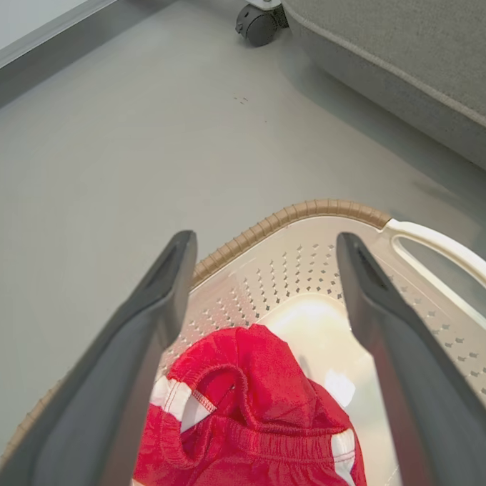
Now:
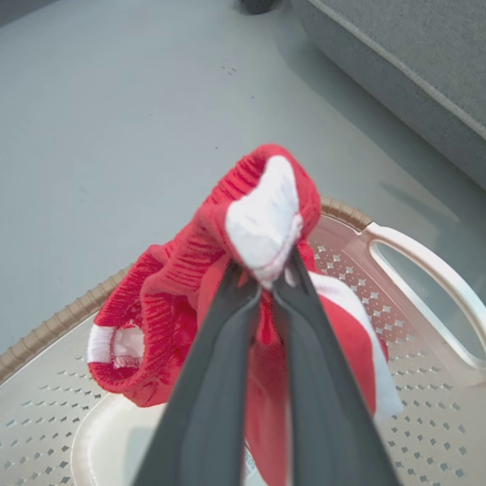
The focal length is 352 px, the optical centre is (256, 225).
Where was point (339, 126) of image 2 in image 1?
[350, 138]
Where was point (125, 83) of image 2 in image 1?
[147, 123]
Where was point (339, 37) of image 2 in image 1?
[339, 56]
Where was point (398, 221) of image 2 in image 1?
[420, 221]
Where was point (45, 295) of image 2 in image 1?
[94, 324]
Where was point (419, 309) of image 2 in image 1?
[448, 297]
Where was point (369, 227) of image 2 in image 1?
[389, 224]
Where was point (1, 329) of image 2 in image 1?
[56, 360]
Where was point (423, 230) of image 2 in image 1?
[446, 226]
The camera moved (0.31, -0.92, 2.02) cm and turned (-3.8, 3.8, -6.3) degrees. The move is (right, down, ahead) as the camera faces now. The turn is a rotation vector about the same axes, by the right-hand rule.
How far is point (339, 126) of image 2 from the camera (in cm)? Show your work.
Match in image 1: (350, 138)
Lens distortion: small
With the camera's turn undone = (350, 138) rotated by (3.8, -3.8, 6.3) degrees = (337, 124)
Disparity in x = 337 - 339 = -2 px, too small to triangulate
Depth by eye ≈ 44.8 cm
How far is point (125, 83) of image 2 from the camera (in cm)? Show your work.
Match in image 1: (147, 123)
Lens distortion: small
With the camera's turn undone = (147, 123) rotated by (3.8, -3.8, 6.3) degrees = (132, 81)
Disparity in x = 132 - 125 = 7 px, too small to triangulate
Depth by eye ≈ 44.5 cm
